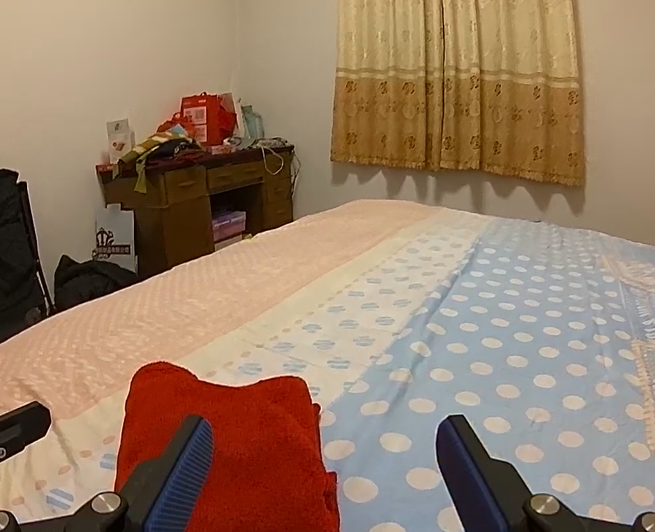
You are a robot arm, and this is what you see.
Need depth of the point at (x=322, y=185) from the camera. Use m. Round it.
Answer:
about 2.7 m
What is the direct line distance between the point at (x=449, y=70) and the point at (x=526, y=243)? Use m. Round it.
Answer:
about 1.4 m
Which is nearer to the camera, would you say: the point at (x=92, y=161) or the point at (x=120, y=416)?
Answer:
the point at (x=120, y=416)
